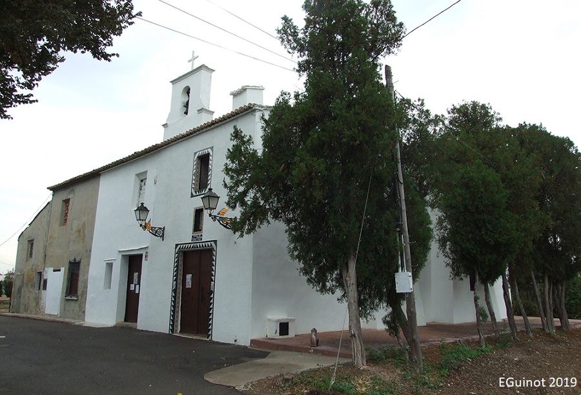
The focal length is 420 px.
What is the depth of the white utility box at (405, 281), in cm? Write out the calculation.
Opposite edges: (404, 271), (404, 293)
Actual size ≈ 33.2 cm
Size in pixels = 293 − 271 = 22 px
Depth = focal length × actual size / size in pixels = 420 × 33.2 / 22 = 633.8 cm
